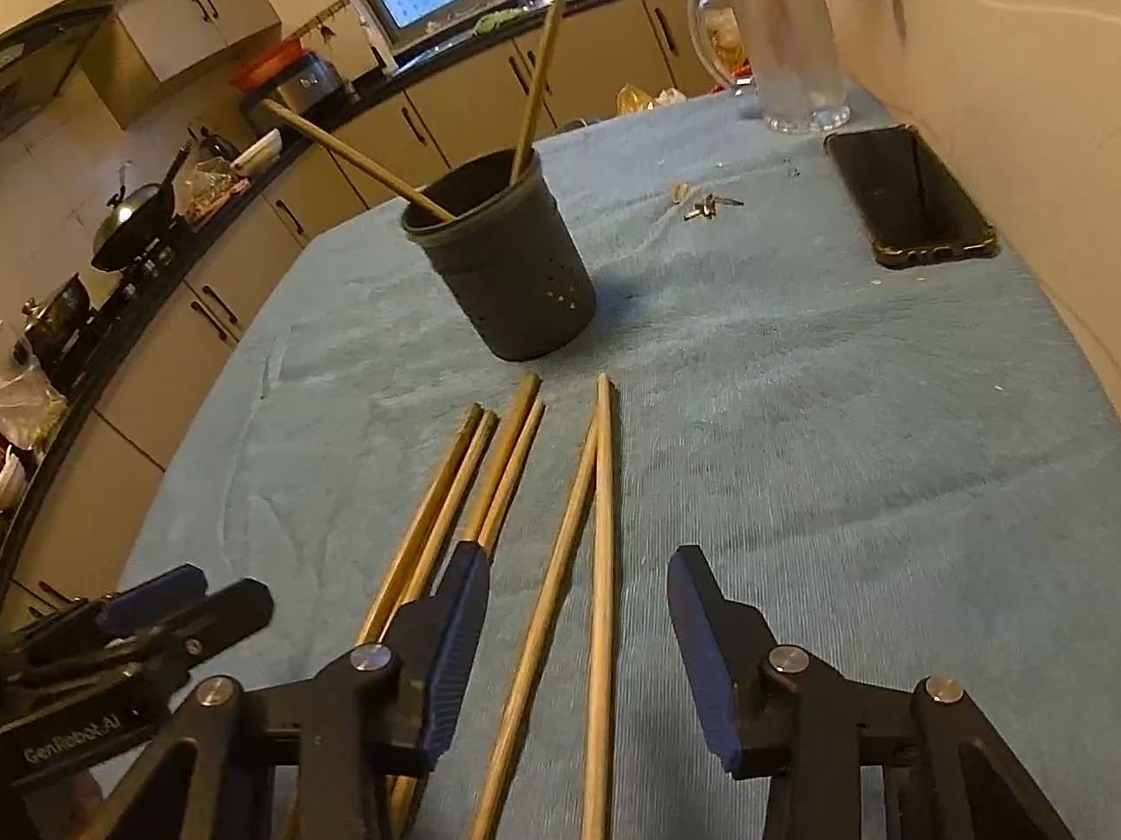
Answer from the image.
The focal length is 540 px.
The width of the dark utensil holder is 2.7 in.
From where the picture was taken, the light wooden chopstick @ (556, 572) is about 8.3 in away.
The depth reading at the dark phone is 9.8 in.
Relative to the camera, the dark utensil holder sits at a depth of 10.4 in.
